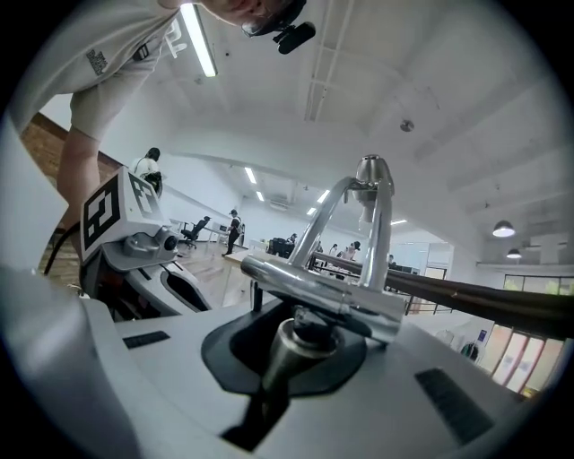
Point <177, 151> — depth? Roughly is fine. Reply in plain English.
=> Point <177, 151> sits 225 centimeters from the camera.
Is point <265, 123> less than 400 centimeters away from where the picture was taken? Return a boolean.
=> True
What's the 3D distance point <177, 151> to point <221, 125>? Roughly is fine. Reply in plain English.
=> The 3D distance between point <177, 151> and point <221, 125> comes to 114 centimeters.
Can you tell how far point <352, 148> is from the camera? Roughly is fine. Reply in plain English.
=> Along the camera's viewing axis, point <352, 148> is 230 centimeters out.
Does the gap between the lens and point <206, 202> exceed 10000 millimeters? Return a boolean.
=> False
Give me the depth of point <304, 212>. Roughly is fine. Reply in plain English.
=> Point <304, 212> has a depth from the camera of 542 centimeters.
